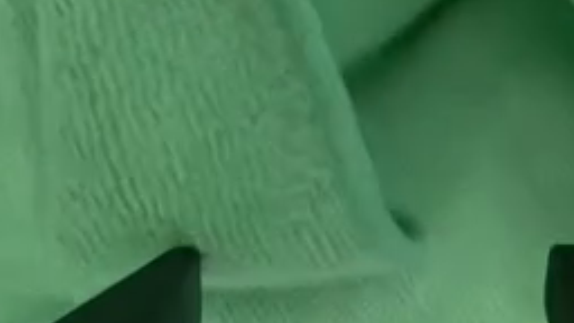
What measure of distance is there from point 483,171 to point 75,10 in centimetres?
8.6

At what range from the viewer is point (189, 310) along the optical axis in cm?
9.7

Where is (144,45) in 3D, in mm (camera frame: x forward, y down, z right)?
(112, -18, -22)

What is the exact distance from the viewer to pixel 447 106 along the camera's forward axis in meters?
0.153

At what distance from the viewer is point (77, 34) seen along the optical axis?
0.367 feet

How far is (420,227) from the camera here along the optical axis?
0.495 ft

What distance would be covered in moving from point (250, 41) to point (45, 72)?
0.108 ft

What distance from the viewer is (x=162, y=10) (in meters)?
0.110

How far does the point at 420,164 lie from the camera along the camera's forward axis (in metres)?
0.153

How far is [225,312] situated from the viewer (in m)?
0.137

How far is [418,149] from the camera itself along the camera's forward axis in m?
0.153

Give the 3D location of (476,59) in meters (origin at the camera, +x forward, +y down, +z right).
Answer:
(0.152, -0.022, 0.040)

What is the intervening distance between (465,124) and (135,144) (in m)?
0.070

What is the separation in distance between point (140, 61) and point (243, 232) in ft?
0.107

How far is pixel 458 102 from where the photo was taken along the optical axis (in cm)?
15.2

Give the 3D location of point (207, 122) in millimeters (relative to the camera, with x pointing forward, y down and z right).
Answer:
(116, -6, -12)

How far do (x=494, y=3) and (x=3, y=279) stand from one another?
0.116 meters

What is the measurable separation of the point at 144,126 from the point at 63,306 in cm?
5.7
